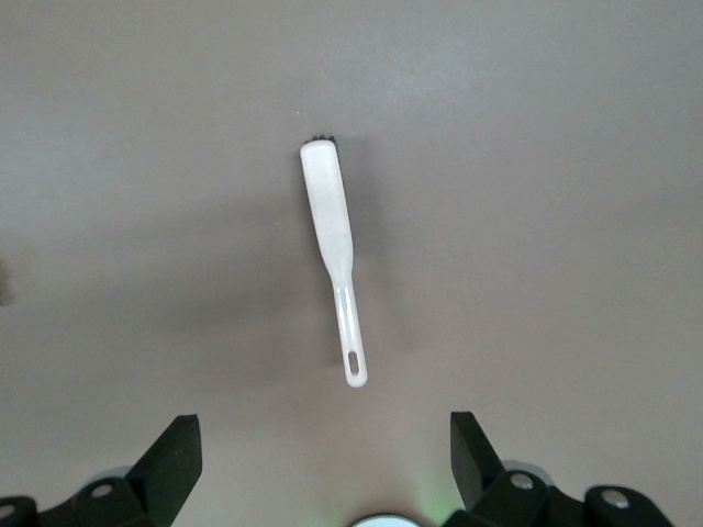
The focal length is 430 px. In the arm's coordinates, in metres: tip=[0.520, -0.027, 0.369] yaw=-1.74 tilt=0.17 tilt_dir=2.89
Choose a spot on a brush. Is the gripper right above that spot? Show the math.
Brush: at (330, 220)
Where the gripper would land: (345, 234)
Error right in the image: about -0.016 m
Error up in the image: about 0.018 m
Image right, in the arm's axes = (cos(yaw), sin(yaw)) = (cos(-1.74), sin(-1.74)) = (-0.168, -0.986)
Image up, in the arm's axes = (-sin(yaw), cos(yaw)) = (0.986, -0.168)
Move = error right * image right + error up * image up = -0.016 * (-0.168, -0.986) + 0.018 * (0.986, -0.168) = (0.020, 0.013) m
Goal = tip + move = (0.520, -0.027) + (0.020, 0.013) = (0.540, -0.014) m
Distance to move = sqrt(0.020^2 + 0.013^2) = 0.024 m
Lined up (within 0.02 m)? 0.024 >= 0.02, so no
